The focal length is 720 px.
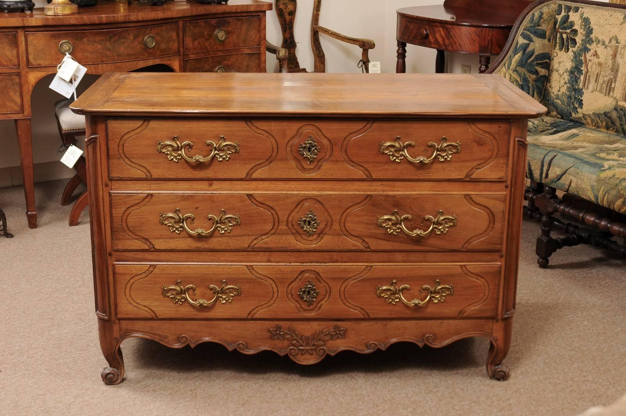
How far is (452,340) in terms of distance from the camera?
207 cm

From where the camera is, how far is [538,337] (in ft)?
7.93

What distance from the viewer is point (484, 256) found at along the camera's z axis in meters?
2.02

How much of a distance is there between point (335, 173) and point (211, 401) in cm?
74

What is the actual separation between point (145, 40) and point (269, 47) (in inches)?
48.5

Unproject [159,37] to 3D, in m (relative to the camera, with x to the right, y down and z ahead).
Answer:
(-0.71, -0.79, 3.33)

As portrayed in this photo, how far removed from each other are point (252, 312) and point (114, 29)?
173 cm

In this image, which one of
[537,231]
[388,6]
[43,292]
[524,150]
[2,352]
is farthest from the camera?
[388,6]

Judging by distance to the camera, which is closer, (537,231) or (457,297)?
(457,297)

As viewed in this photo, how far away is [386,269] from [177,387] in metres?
0.71

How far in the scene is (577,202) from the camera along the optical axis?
2998mm

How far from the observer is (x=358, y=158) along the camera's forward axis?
1.94 m

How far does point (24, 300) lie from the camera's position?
2668 millimetres

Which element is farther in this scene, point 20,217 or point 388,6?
point 388,6

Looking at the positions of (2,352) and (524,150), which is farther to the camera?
(2,352)

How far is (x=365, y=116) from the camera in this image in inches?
74.7

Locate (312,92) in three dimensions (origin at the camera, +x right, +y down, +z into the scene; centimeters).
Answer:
(0, -33, 210)

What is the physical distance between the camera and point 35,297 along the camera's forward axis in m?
2.69

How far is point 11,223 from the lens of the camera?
11.3 ft

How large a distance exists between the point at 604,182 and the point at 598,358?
63 cm

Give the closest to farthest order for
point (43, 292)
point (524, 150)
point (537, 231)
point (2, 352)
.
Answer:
1. point (524, 150)
2. point (2, 352)
3. point (43, 292)
4. point (537, 231)

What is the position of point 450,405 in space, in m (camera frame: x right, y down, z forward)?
(0.39, 0.56, 2.04)

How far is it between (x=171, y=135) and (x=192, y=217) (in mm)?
229
